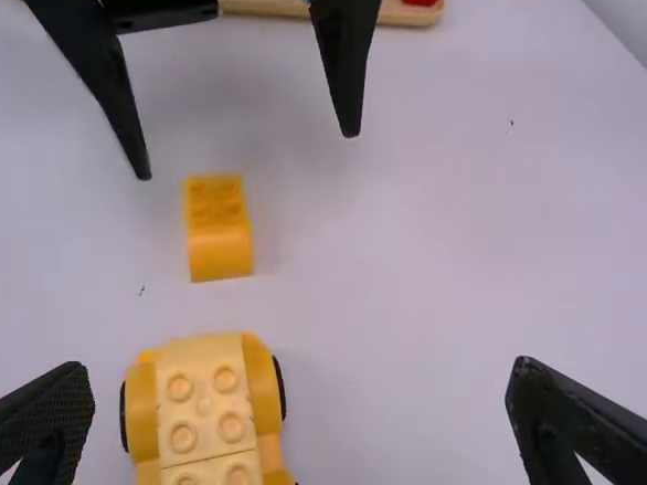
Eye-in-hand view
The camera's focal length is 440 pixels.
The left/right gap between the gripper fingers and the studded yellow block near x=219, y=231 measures 3.8 cm to the left.
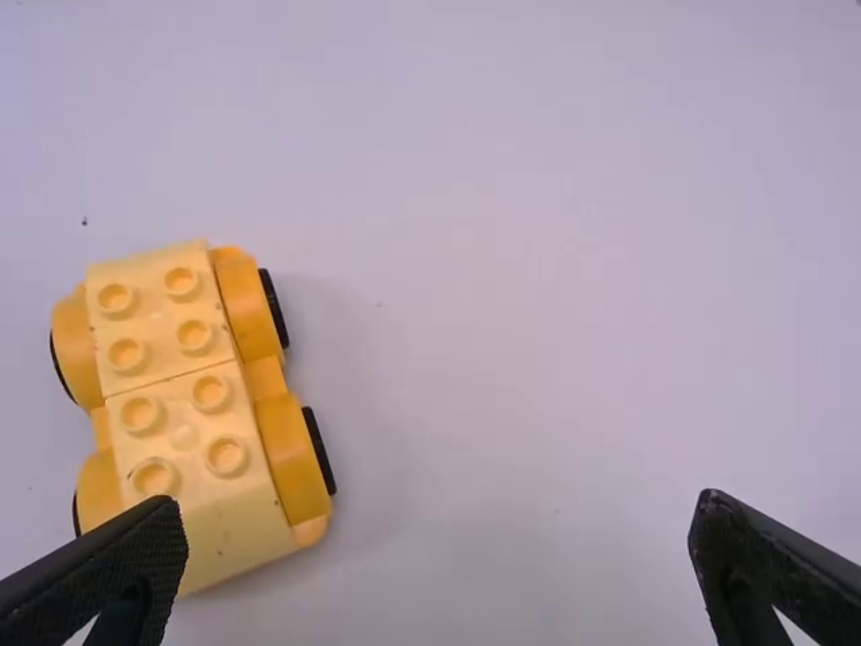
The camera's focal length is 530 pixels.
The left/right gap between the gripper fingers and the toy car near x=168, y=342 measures 6.8 cm to the left.
